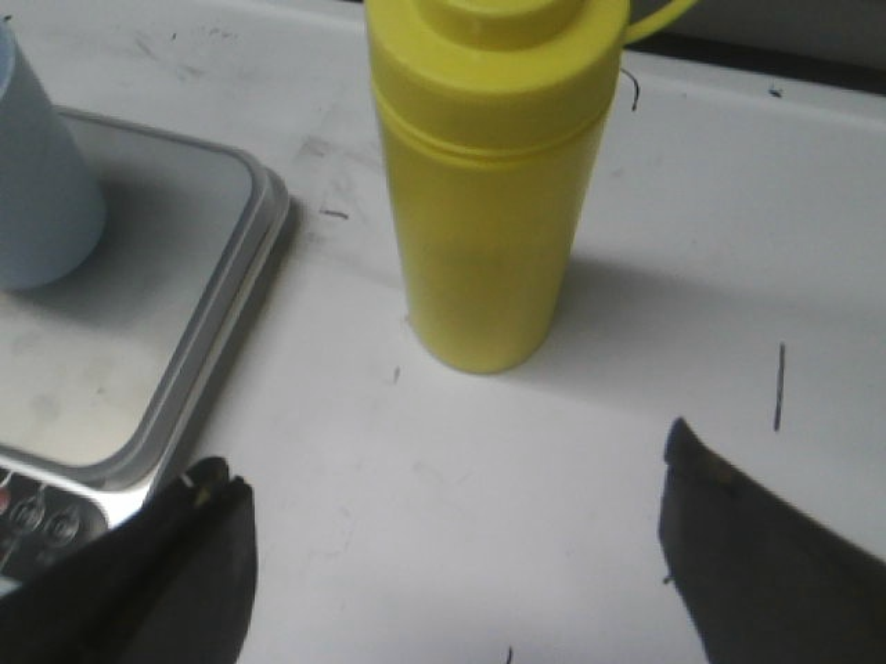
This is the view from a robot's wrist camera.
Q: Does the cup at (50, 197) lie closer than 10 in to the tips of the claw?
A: Yes
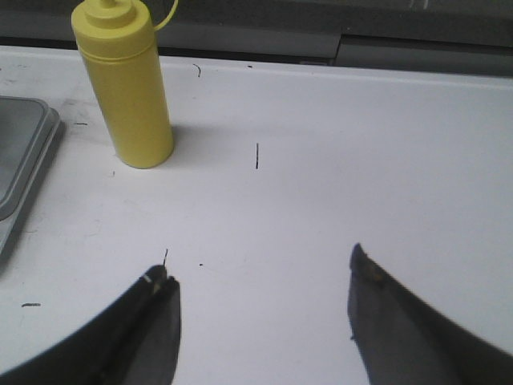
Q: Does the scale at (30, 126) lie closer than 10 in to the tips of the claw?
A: No
